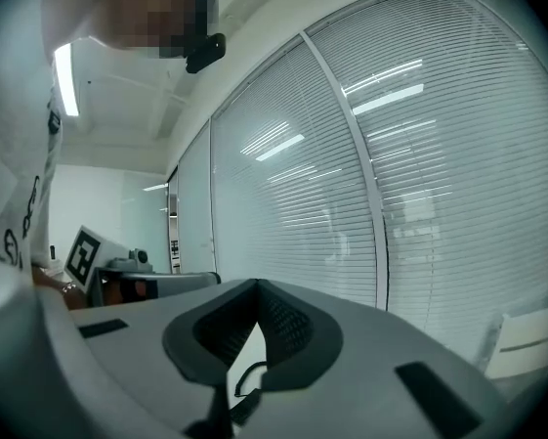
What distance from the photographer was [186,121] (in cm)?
180.7

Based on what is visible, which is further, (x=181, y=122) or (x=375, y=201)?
(x=181, y=122)

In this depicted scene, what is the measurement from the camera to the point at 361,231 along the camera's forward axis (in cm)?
49.3

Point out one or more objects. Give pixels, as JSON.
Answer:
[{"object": "phone cord", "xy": [245, 374]}]

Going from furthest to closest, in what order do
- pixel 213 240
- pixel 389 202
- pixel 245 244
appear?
pixel 213 240 → pixel 245 244 → pixel 389 202

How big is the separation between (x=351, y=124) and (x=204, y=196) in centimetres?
122.5

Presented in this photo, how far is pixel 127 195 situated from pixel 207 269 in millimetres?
2437

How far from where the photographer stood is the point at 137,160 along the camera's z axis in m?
2.145

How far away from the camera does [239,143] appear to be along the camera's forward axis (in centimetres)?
92.6

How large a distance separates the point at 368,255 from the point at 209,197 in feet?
3.870

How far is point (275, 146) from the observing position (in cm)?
73.0

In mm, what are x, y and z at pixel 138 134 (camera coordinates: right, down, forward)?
(-2906, -1805, 2135)

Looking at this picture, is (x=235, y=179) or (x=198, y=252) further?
(x=198, y=252)

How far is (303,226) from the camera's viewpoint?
2.115 feet

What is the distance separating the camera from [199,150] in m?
1.389

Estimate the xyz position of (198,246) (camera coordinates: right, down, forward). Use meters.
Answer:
(-0.726, 0.274, 1.322)

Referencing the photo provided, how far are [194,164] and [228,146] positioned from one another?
70.7 cm

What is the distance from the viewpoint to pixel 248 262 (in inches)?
34.14
